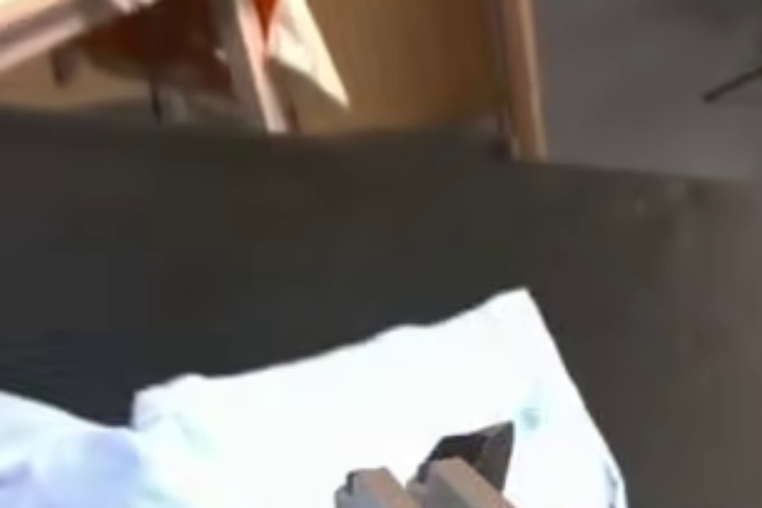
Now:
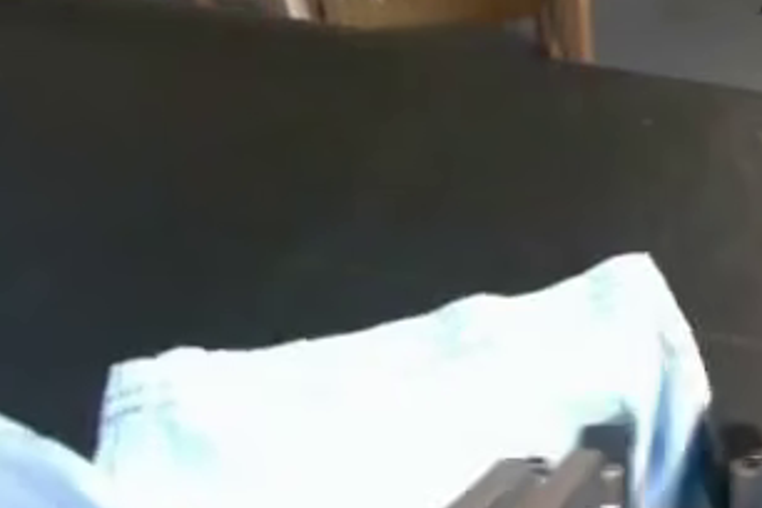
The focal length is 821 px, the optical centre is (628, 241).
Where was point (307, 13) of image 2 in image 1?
[281, 119]
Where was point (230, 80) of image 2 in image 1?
[231, 182]
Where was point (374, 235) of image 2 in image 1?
[347, 288]
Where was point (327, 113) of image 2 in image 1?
[308, 202]
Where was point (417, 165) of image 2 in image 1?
[378, 237]
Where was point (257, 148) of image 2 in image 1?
[256, 231]
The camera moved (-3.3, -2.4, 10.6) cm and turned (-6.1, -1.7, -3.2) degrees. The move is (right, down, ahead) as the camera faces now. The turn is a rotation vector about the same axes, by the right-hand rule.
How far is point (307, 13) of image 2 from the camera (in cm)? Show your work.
Match in image 1: (281, 119)
Lens distortion: small
With the camera's turn undone = (281, 119) rotated by (6.1, 1.7, 3.2) degrees = (312, 11)
Disparity in x = 312 - 307 = 5 px, too small to triangulate
Estimated depth ~ 110.0 cm
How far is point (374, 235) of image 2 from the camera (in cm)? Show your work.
Match in image 1: (347, 288)
Lens distortion: small
With the camera's turn undone = (347, 288) rotated by (6.1, 1.7, 3.2) degrees = (374, 186)
Disparity in y = 186 - 235 = -49 px
Pixels from centre = 186 - 241 = -55 px
Depth = (focal length * move down - pixels from centre * move ahead) / disparity = (821 * (-2.4) - (-55) * 10.6) / (-49) = (-1970.4 - (-583)) / (-49) = -1387.4 / (-49) = 28.3 cm
